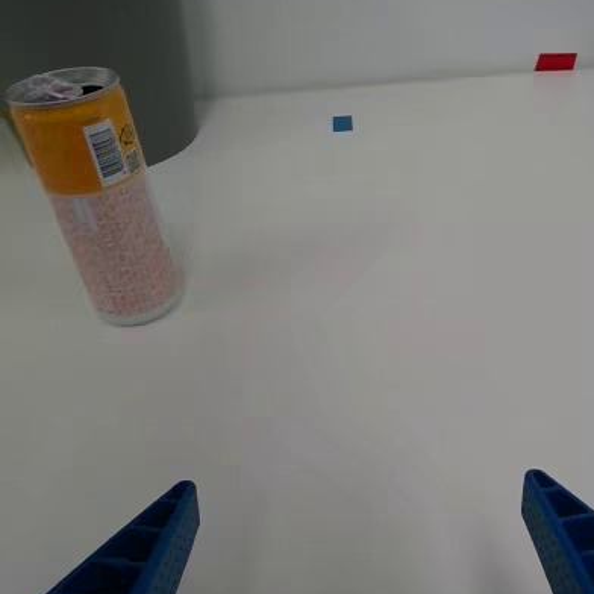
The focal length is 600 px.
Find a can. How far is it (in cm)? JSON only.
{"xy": [84, 143], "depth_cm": 27.6}
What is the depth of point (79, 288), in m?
0.383
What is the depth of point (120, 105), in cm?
28.7
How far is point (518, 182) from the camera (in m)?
0.466
